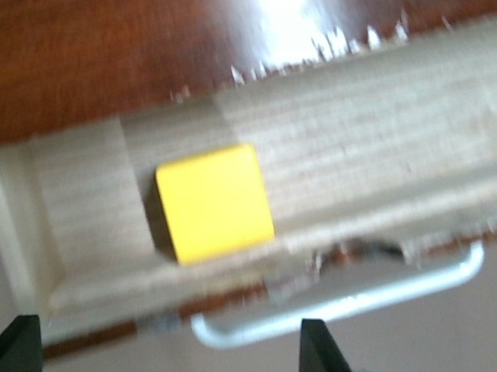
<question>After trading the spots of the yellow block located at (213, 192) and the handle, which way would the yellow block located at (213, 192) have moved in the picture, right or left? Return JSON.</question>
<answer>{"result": "right"}</answer>
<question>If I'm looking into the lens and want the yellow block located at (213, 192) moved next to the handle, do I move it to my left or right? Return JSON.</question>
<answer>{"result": "left"}</answer>
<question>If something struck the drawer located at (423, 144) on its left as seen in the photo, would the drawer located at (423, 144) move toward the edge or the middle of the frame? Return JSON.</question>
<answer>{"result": "the edge"}</answer>
